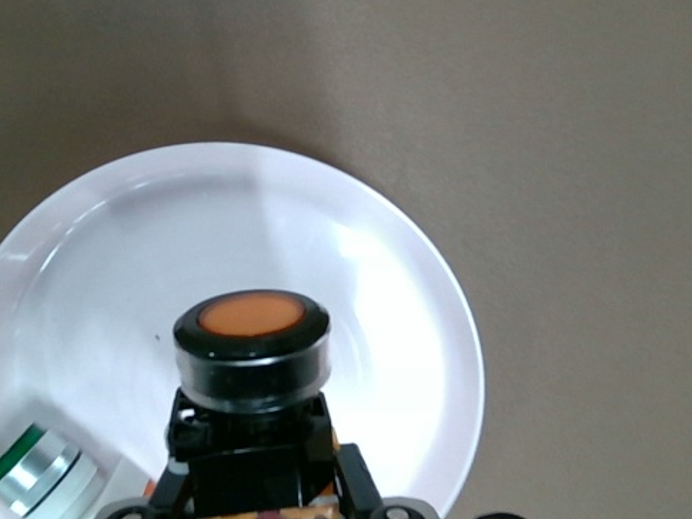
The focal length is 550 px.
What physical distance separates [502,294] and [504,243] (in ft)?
0.065

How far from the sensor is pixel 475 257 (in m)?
0.211

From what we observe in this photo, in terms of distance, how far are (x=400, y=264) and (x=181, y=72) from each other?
10.0 centimetres

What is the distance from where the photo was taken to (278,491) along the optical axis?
0.392 ft

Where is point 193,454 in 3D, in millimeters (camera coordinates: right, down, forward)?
(-34, 43, 118)

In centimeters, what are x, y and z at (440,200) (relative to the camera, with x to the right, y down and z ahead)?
(3.4, -2.2, 20.5)

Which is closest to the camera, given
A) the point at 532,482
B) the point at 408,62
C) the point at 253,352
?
the point at 253,352

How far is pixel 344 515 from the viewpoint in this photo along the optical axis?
0.128m

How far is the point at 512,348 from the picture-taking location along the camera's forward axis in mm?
220

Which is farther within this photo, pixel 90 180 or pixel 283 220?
pixel 283 220

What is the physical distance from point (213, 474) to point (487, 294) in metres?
0.131

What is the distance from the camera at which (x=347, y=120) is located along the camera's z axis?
0.195m

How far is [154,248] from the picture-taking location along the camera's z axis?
0.191 metres

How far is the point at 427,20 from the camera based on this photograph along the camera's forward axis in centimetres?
19.2

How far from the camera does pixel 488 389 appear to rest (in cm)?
22.2

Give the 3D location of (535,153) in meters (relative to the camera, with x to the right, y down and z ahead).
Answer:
(0.068, -0.038, 0.206)

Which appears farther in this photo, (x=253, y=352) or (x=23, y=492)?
(x=23, y=492)

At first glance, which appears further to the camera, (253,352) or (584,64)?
(584,64)

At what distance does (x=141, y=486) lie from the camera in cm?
20.2

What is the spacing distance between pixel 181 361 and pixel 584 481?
0.193 m

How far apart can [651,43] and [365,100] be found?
10.3cm

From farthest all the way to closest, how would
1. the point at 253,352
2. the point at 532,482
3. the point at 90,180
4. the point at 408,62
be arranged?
the point at 532,482, the point at 408,62, the point at 90,180, the point at 253,352

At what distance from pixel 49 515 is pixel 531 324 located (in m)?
0.189
